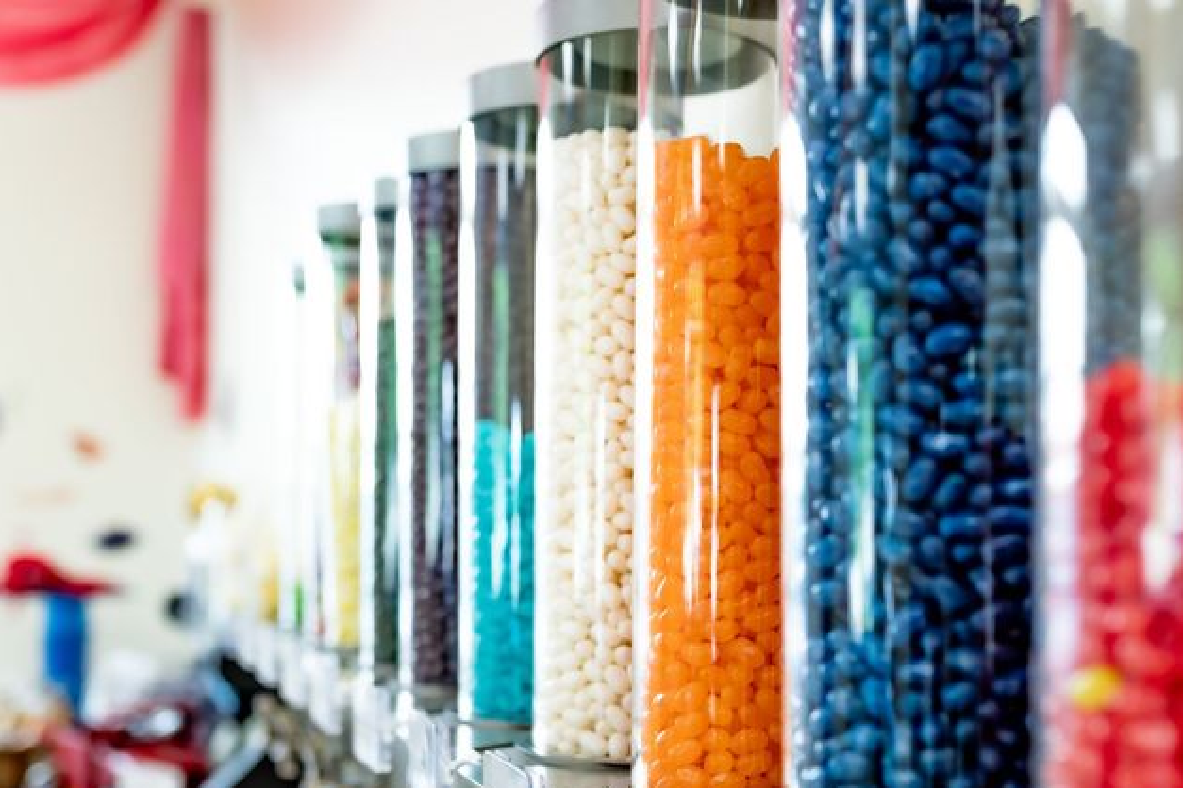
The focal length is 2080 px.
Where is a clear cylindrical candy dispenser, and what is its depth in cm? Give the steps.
Position in the image: (499, 393)
Endpoints: (499, 721), (504, 65)
Span in pixels = √((504 − 499)² + (721 − 65)²) = 656 px
True span ≈ 41.9 cm
Depth = focal length × true span ÷ span in pixels = 2080 × 41.9 ÷ 656 = 132.9 cm
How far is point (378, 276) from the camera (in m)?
1.609
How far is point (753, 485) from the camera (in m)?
1.027
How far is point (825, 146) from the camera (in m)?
0.942
